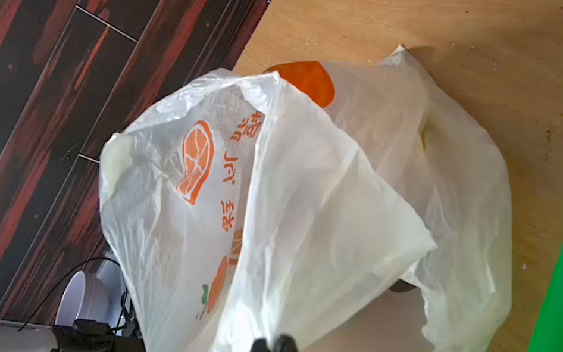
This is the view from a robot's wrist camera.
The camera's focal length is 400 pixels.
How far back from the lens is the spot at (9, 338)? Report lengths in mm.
484 millimeters

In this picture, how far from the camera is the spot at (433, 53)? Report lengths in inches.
16.1 inches

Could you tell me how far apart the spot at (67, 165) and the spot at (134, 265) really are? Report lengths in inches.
23.1 inches

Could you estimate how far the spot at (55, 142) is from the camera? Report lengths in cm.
70.9 centimeters

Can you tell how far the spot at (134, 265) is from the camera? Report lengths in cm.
24.8 centimeters

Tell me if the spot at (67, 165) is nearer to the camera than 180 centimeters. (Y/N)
Y

